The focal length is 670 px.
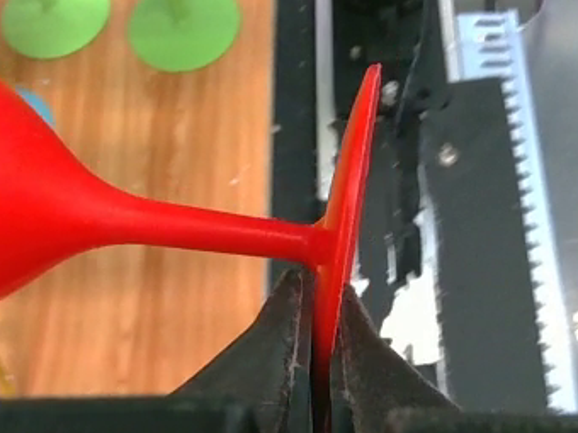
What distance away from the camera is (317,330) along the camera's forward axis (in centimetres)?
10.9

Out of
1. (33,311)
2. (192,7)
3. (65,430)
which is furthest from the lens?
(192,7)

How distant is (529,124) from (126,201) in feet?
1.009

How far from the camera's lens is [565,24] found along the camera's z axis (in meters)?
0.411

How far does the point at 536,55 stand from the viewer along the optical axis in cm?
40.5

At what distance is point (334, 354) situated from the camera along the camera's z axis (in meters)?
0.099

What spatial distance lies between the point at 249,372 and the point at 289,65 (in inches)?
14.00

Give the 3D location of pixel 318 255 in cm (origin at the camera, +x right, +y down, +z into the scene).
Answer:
(0.6, 0.8, 13.3)

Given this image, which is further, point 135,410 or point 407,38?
point 407,38

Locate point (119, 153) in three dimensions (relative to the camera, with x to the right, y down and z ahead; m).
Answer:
(-0.102, -0.038, 0.408)

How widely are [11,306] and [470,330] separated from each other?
0.253 metres

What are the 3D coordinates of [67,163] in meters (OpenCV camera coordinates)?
(-0.046, -0.011, 0.141)

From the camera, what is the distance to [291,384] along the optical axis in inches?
3.38

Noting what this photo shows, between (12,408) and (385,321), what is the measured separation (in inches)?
12.96

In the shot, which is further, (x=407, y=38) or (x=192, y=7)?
(x=192, y=7)

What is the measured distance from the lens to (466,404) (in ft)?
1.087

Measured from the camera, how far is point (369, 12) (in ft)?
1.357

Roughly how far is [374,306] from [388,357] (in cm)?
26.4

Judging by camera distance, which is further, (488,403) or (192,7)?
(192,7)

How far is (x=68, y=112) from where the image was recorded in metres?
0.423

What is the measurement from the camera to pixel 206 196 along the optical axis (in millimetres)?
392

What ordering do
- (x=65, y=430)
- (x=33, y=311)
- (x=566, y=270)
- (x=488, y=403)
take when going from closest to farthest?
1. (x=65, y=430)
2. (x=488, y=403)
3. (x=566, y=270)
4. (x=33, y=311)

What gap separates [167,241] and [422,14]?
0.323 m
